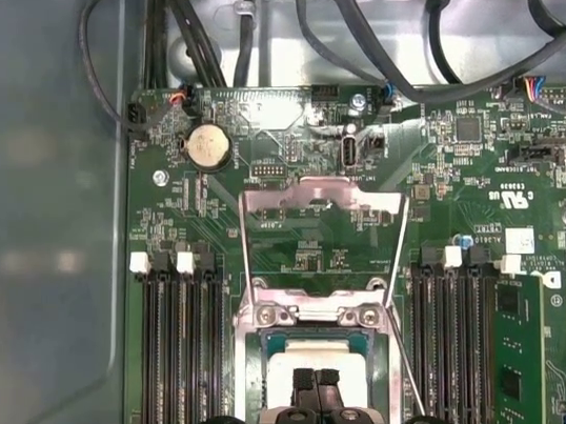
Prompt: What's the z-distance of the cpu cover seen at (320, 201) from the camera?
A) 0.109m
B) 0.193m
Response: B

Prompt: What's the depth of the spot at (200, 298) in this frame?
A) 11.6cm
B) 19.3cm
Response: B

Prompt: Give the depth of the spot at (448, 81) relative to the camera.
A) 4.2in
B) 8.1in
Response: B

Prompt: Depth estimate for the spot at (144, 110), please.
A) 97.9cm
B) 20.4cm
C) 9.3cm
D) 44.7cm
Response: B

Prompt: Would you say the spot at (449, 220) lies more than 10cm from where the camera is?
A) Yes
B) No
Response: A

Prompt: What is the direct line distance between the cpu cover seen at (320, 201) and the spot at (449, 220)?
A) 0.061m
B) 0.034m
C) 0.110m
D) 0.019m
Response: A

